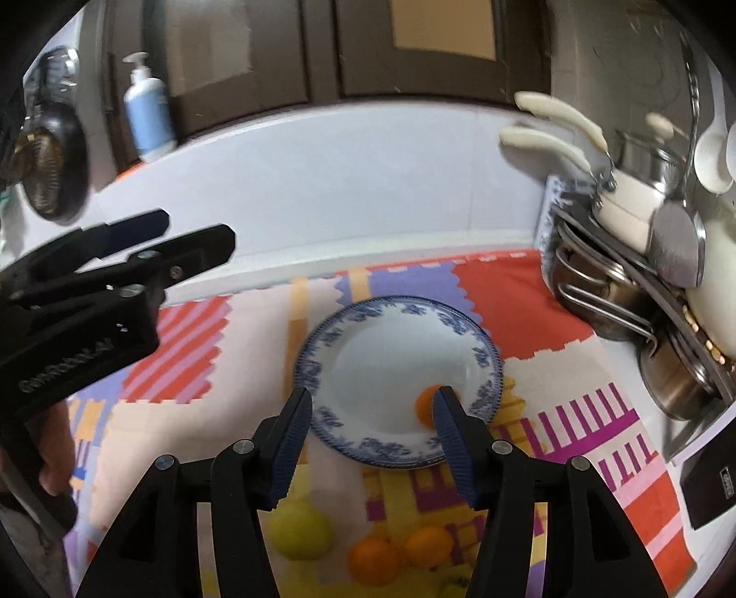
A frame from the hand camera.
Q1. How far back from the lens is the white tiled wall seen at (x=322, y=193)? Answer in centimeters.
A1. I'd say 35.0cm.

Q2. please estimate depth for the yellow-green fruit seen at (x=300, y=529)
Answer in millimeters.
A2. Approximately 150mm.

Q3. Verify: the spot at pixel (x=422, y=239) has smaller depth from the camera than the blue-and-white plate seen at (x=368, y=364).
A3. no

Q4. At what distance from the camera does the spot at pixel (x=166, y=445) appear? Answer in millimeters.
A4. I'd say 232mm.

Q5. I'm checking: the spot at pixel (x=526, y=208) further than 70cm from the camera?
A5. no

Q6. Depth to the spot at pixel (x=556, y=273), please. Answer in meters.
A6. Somewhere near 0.362m.

